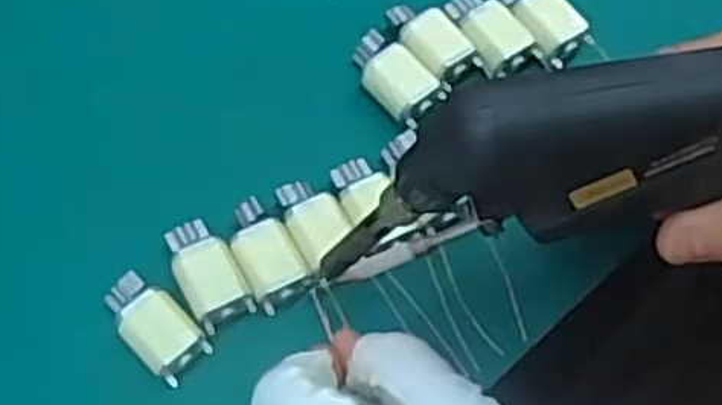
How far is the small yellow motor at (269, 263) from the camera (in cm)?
32.8
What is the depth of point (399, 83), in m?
0.352
